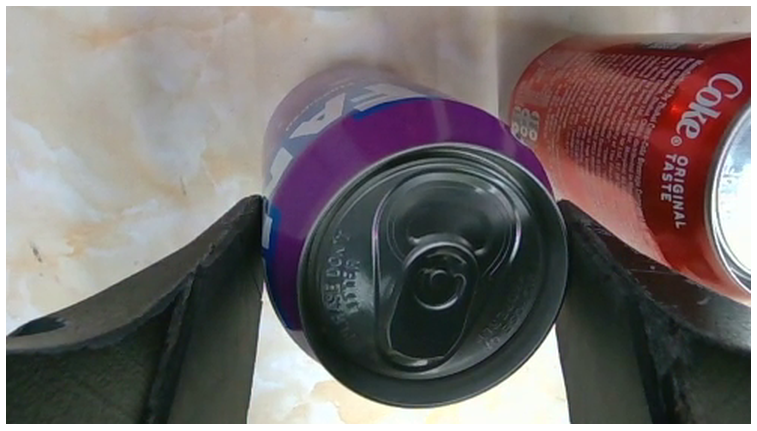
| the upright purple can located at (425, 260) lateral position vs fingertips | 0.2 centimetres right |
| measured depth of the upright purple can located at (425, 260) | 11.1 centimetres |
